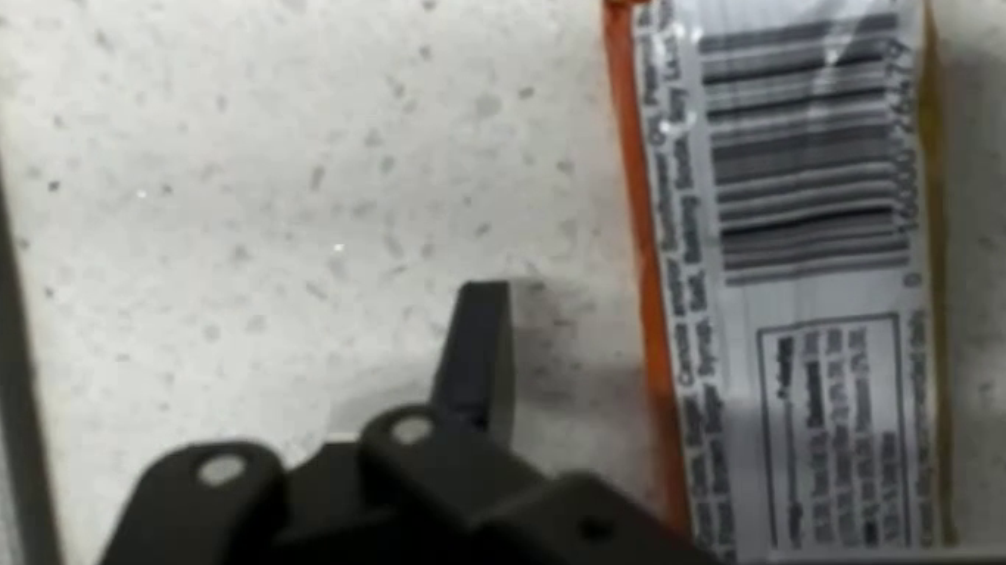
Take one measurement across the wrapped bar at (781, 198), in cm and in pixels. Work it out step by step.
Real size: about 3.7 cm
Endpoints: (629, 207), (932, 191)
Apparent size = sqrt((932 - 629)^2 + (207 - 191)^2) = 303 px
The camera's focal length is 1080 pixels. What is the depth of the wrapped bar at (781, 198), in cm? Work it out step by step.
Depth = focal length * real size / apparent size = 1080 * 3.7 / 303 = 13.2 cm
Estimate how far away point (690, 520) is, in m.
0.147
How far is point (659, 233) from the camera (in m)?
0.136
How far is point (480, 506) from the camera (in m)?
0.098
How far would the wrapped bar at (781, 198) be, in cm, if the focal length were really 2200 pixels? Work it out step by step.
Depth = focal length * real size / apparent size = 2200 * 3.7 / 303 = 26.9 cm
